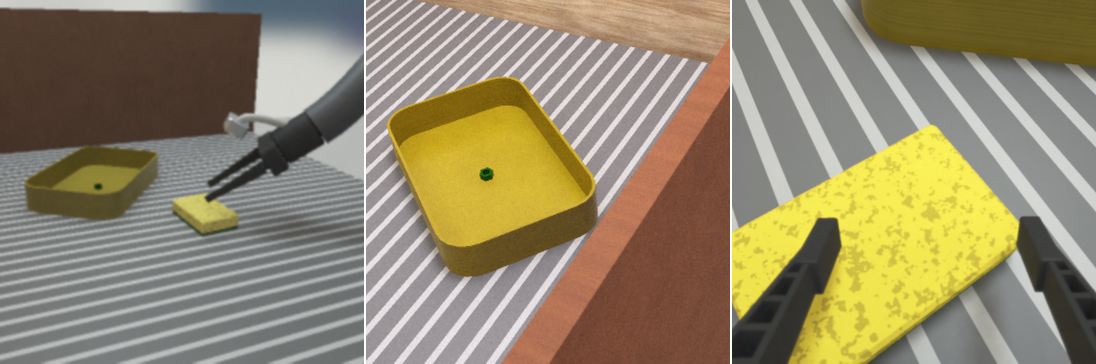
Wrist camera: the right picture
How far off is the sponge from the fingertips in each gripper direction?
Should be 1.7 cm to the left, 1.6 cm down and 1.0 cm forward.
